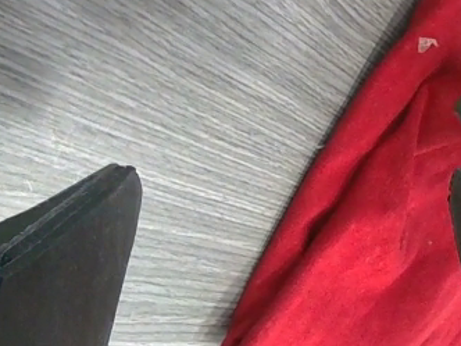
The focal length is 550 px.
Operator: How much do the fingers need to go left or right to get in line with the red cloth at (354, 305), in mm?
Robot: It comes to 29mm to the right.
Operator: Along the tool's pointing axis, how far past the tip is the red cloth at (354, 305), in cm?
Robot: 2.3cm forward.
